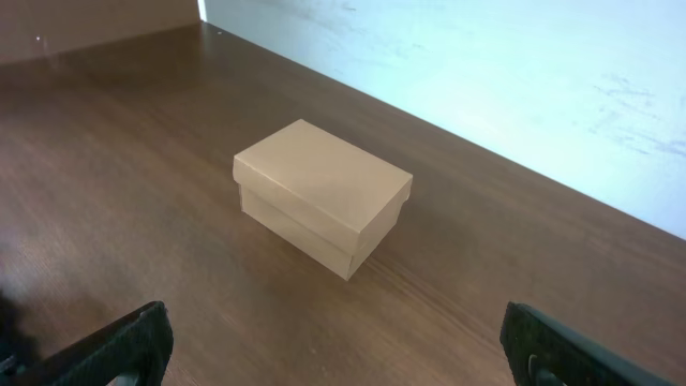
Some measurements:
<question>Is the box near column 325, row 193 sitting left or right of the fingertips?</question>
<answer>Pretty sure it's left.</answer>
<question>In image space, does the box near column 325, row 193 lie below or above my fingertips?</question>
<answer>The box near column 325, row 193 appears above the fingertips in the picture.</answer>
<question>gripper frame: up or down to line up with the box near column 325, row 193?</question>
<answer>Move down.</answer>
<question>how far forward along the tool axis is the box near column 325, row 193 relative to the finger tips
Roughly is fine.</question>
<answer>Something like 0.31 m.</answer>
